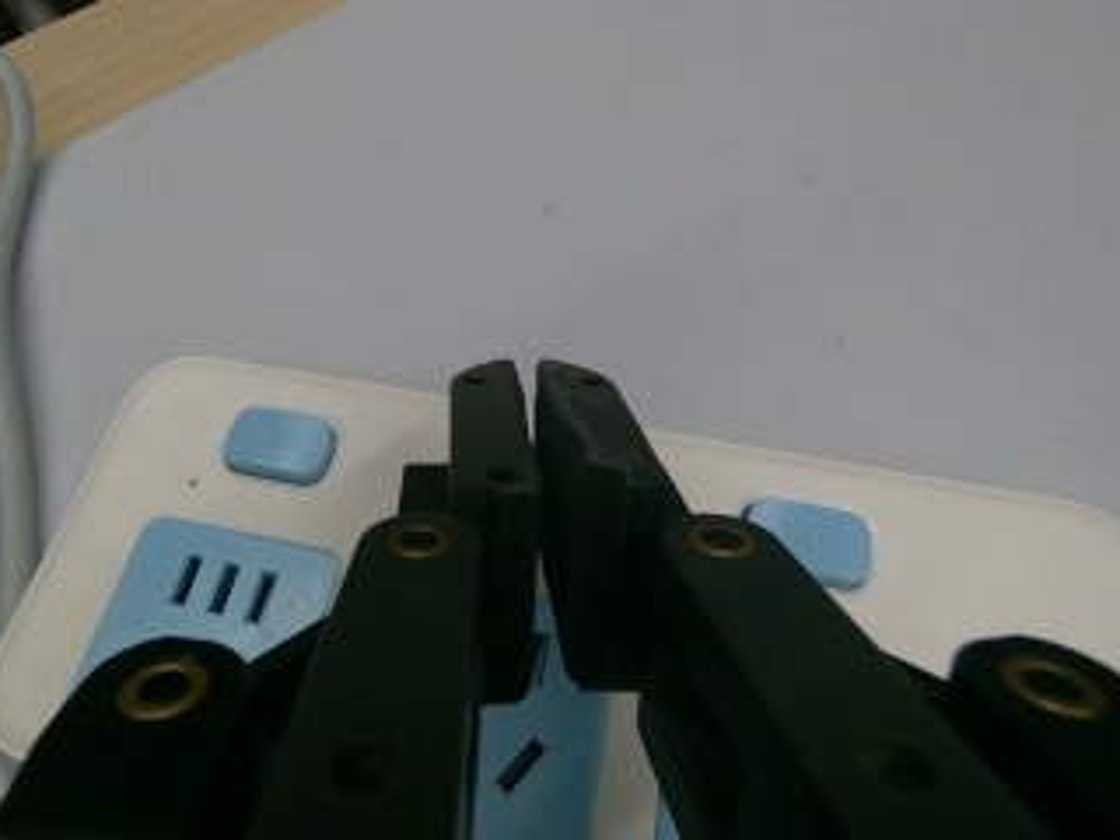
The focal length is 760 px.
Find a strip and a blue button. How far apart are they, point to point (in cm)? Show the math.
Strip: pixel (992, 561), depth: about 11.1 cm
Blue button: pixel (278, 442), depth: about 12.6 cm
Gap in the image plane: about 11.0 cm
Depth gap = 12.6 - 11.1 = 1.5 cm
Straight-line distance = sqrt(gap in the image plane^2 + depth gap^2) = sqrt(11.0^2 + 1.5^2) = 11.1 cm
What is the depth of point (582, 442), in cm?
8.5
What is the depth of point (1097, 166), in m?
0.185
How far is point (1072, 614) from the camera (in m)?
0.106
